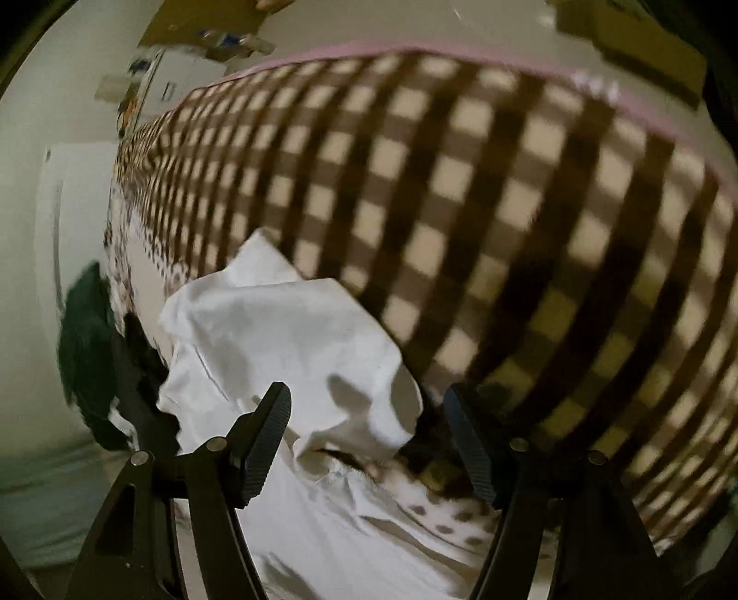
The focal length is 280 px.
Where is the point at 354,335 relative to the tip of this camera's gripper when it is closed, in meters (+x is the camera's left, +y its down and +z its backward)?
(0.008, -0.028, -0.002)

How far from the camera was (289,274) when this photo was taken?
0.486 ft

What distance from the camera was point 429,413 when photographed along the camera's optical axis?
0.408 feet

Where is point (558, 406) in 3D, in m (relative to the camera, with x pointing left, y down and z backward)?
(-0.072, 0.034, -0.087)

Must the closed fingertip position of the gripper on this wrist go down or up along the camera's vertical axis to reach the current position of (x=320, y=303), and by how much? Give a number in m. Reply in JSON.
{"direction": "up", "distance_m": 0.043}

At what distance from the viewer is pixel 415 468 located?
138mm

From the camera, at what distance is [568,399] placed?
0.276ft

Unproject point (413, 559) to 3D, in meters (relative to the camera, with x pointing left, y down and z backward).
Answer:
(-0.033, 0.178, -0.151)

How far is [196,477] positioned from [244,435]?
0.081 feet

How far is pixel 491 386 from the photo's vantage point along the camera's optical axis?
0.103m

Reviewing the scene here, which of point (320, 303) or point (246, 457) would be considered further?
point (320, 303)

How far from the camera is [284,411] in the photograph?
108 mm

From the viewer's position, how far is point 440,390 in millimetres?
117

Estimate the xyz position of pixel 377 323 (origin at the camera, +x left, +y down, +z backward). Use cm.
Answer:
(-0.4, 0.3, -12.7)

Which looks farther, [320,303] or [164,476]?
[320,303]

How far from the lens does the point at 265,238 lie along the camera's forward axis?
6.26 inches

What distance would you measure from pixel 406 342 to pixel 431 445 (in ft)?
0.179

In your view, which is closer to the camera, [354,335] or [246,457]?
[246,457]

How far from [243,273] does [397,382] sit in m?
0.118

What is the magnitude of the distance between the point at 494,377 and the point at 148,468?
0.419ft

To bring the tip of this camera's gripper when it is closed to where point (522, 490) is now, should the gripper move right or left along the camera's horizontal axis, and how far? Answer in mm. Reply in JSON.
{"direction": "right", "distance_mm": 37}

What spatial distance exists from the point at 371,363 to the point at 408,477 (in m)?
0.073

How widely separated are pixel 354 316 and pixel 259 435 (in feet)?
0.217

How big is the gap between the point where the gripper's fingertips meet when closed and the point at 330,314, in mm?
43

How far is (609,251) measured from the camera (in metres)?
0.066
